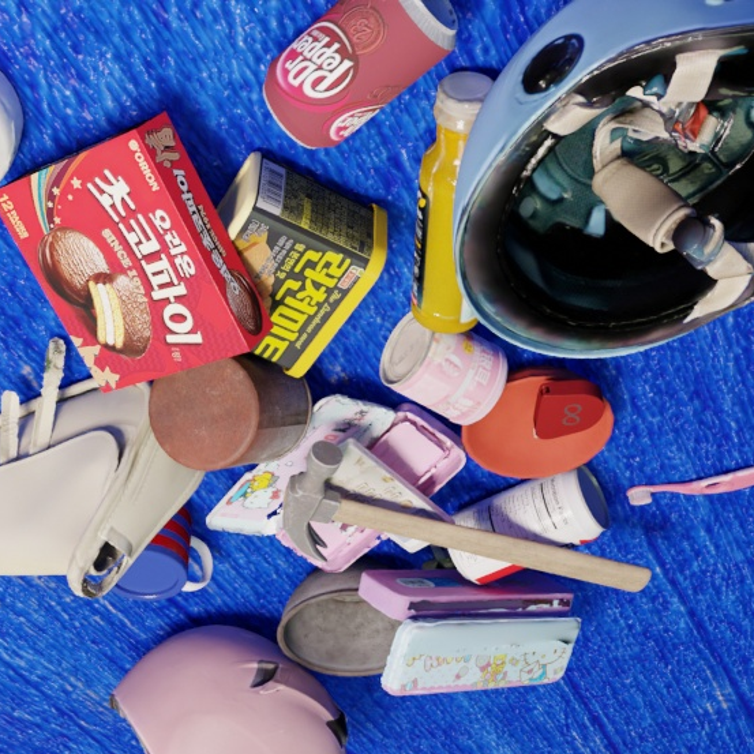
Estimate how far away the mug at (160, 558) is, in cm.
111.2
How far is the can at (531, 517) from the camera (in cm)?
110.3
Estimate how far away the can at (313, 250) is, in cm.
86.7
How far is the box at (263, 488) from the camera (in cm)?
106.4
